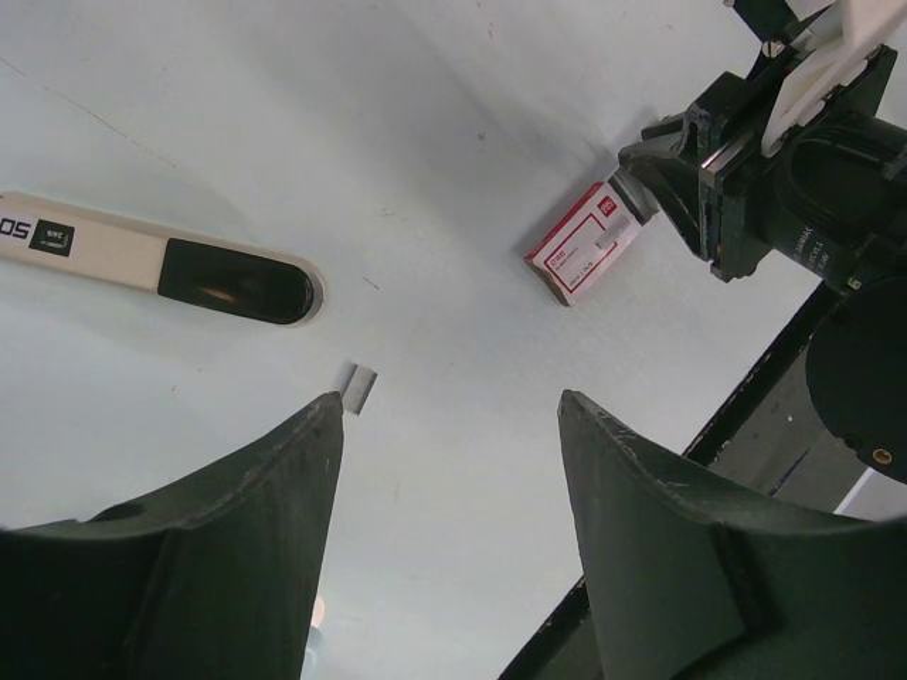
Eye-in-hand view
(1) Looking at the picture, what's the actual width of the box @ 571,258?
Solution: It measures about 4.0 cm.
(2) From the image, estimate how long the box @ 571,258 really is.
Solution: Around 6.9 cm, longest side.
